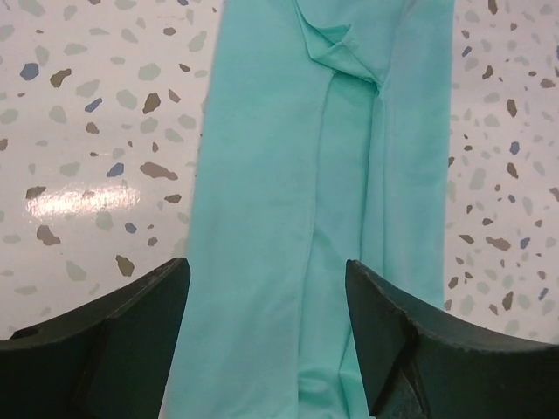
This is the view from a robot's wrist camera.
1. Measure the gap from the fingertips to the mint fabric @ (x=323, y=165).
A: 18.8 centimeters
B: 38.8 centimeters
A
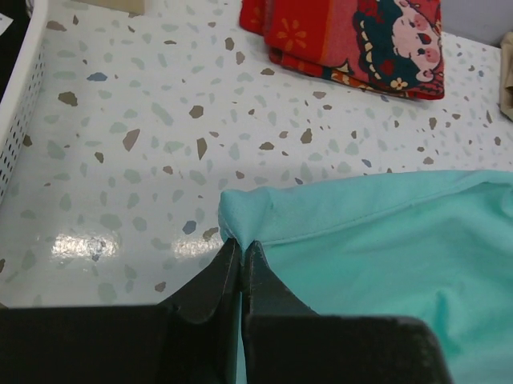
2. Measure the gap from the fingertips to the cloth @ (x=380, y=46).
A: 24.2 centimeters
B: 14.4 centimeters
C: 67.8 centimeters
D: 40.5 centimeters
D
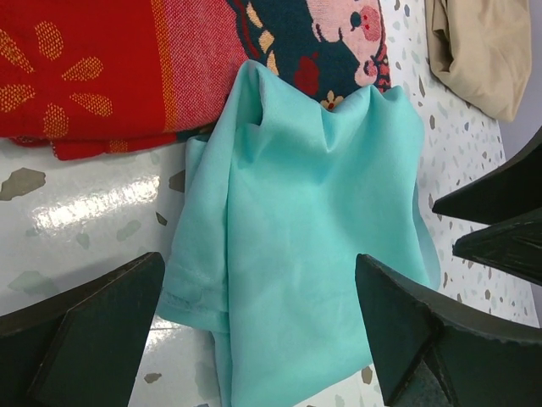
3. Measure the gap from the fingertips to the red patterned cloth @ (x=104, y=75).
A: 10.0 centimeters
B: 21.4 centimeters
A
